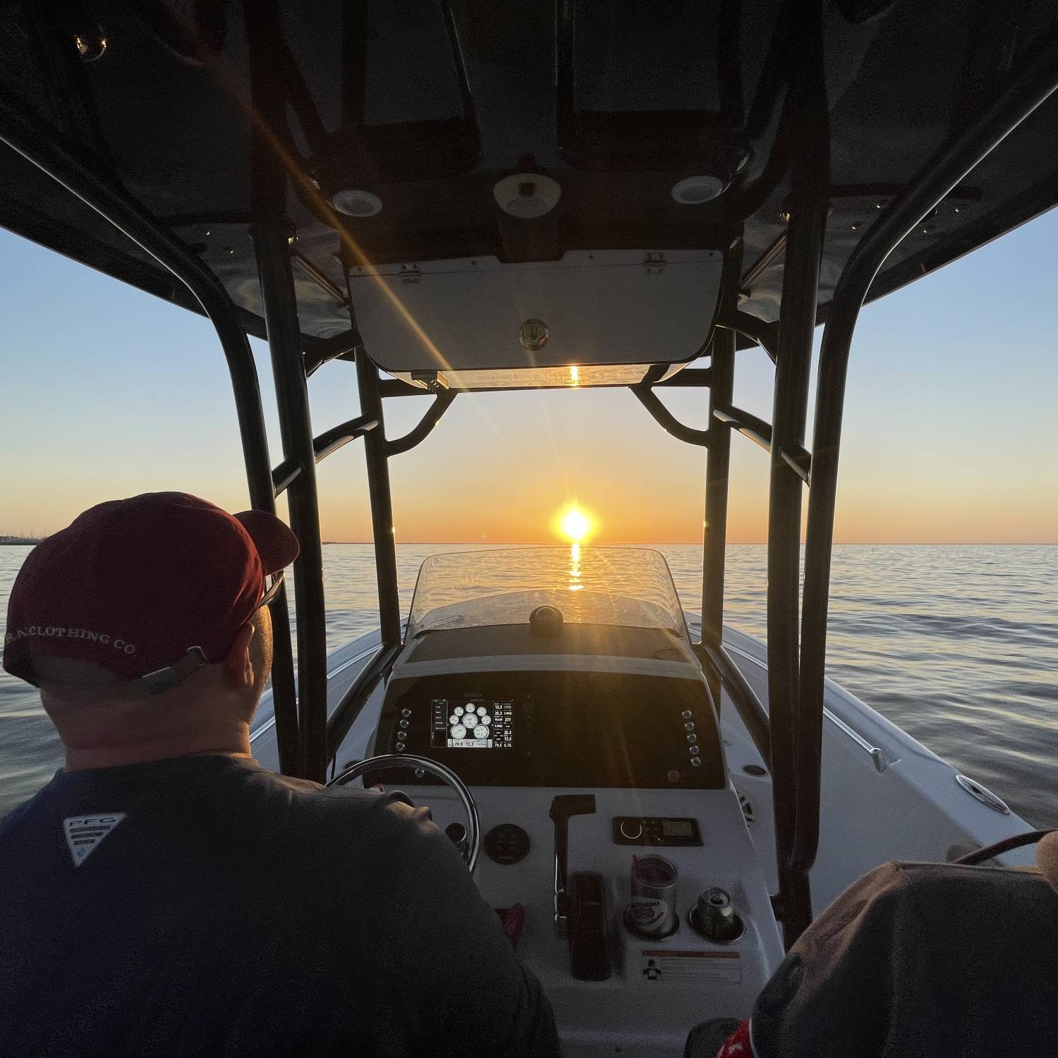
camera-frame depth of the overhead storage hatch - 1.77m
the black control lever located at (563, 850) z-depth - 1.38m
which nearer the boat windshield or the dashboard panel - The dashboard panel
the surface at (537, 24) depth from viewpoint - 1.14m
